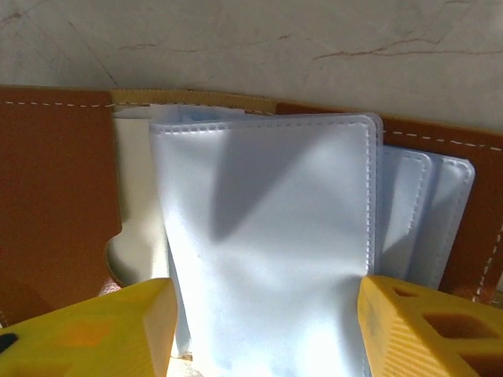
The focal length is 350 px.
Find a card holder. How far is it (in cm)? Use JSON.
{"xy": [257, 190], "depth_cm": 9.0}
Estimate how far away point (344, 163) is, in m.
0.082
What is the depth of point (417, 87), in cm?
7.7
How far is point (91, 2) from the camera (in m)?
0.092
